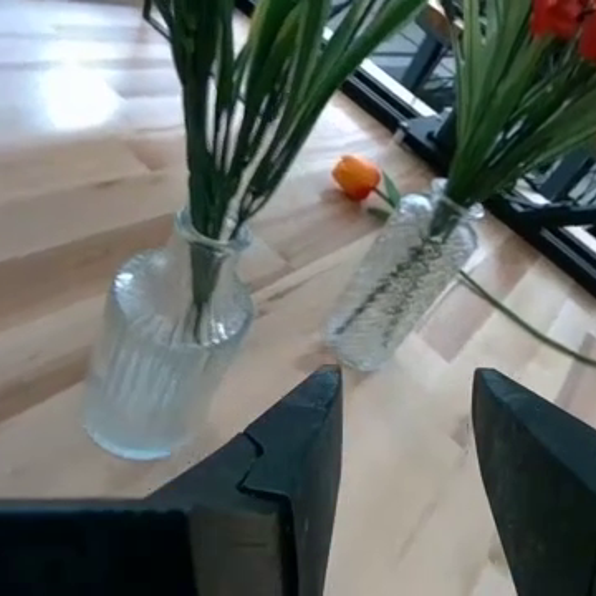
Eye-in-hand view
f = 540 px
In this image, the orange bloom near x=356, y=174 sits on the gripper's left.
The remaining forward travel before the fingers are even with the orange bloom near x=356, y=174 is 429 mm.
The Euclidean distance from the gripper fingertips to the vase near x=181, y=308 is 131 mm.
